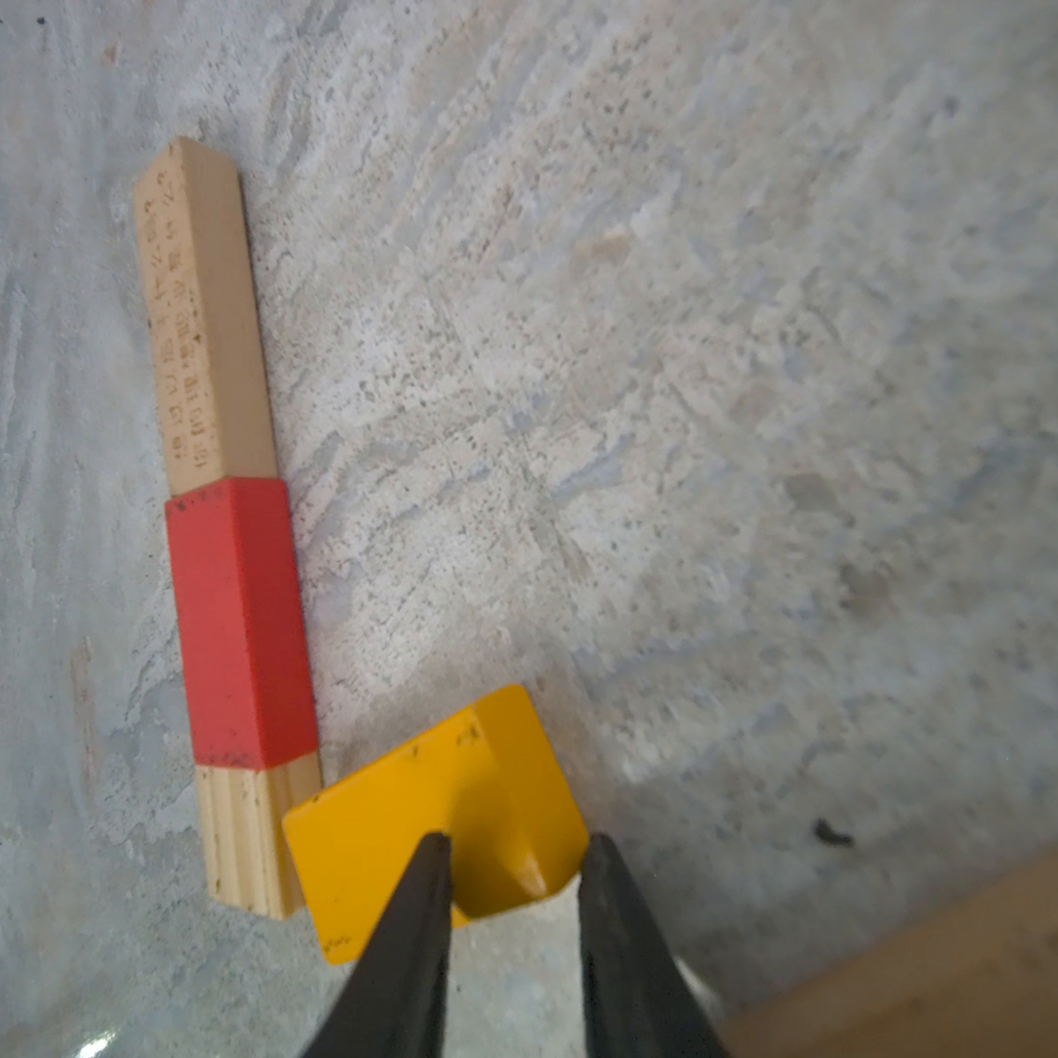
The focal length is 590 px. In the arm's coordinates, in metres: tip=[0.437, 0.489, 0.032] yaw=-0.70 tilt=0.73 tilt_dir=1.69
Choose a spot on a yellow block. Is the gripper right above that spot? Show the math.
Yellow block: at (474, 780)
Spot straight below the gripper: (525, 866)
Gap right in the image ≈ -0.004 m
Gap up in the image ≈ 0.015 m
Image right, in the arm's axes = (cos(yaw), sin(yaw)) = (cos(-0.70), sin(-0.70)) = (0.765, -0.644)
Image up, in the arm's axes = (-sin(yaw), cos(yaw)) = (0.644, 0.765)
Move = gap right × image right + gap up × image up = -0.004 × (0.765, -0.644) + 0.015 × (0.644, 0.765) = (0.007, 0.014) m
Target = tip + move = (0.437, 0.489) + (0.007, 0.014) = (0.444, 0.503) m
Distance to move = √(0.007² + 0.014²) = 0.016 m
Lined up (within 0.02 m)? 0.016 < 0.02, so yes
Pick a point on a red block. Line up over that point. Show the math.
Red block: at (227, 523)
Spot straight below the gripper: (525, 866)
Gap right in the image ≈ -0.073 m
Gap up in the image ≈ 0.051 m
Image right, in the arm's axes = (cos(yaw), sin(yaw)) = (cos(-0.70), sin(-0.70)) = (0.765, -0.644)
Image up, in the arm's axes = (-sin(yaw), cos(yaw)) = (0.644, 0.765)
Move = gap right × image right + gap up × image up = -0.073 × (0.765, -0.644) + 0.051 × (0.644, 0.765) = (-0.023, 0.086) m
Target = tip + move = (0.437, 0.489) + (-0.023, 0.086) = (0.414, 0.575) m
Distance to move = √((-0.023)² + 0.086²) = 0.089 m
Lined up before moving (within 0.02 m)? 0.089 ≥ 0.02, so no
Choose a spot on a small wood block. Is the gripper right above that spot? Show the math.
Small wood block: at (192, 236)
Spot straight below the gripper: (525, 866)
Gap right in the image ≈ -0.085 m
Gap up in the image ≈ 0.112 m
Image right, in the arm's axes = (cos(yaw), sin(yaw)) = (cos(-0.70), sin(-0.70)) = (0.765, -0.644)
Image up, in the arm's axes = (-sin(yaw), cos(yaw)) = (0.644, 0.765)
Move = gap right × image right + gap up × image up = -0.085 × (0.765, -0.644) + 0.112 × (0.644, 0.765) = (0.007, 0.140) m
Target = tip + move = (0.437, 0.489) + (0.007, 0.140) = (0.444, 0.629) m
Distance to move = √(0.007² + 0.140²) = 0.140 m
Lined up (within 0.02 m)? 0.140 ≥ 0.02, so no
